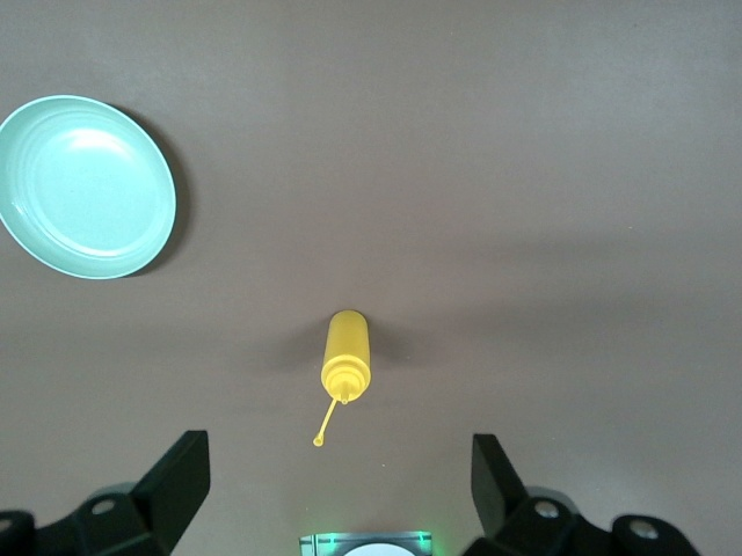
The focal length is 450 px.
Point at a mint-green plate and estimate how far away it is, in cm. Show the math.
Pixel: (86, 180)
Endpoints: (88, 99), (88, 277)
Span in the image = 277 − 99 = 178 px
Physical span ≈ 19.6 cm
Distance from the camera = focal length × physical span ÷ span in the image = 450 × 19.6 ÷ 178 = 49.6 cm
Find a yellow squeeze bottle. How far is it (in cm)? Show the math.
Pixel: (346, 367)
Endpoints: (322, 377), (369, 382)
Span in the image = √((369 − 322)² + (382 − 377)²) = 47 px
Physical span ≈ 4.6 cm
Distance from the camera = focal length × physical span ÷ span in the image = 450 × 4.6 ÷ 47 = 44.0 cm
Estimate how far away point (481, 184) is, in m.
0.518
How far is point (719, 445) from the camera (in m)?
0.633
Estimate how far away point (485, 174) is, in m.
0.515
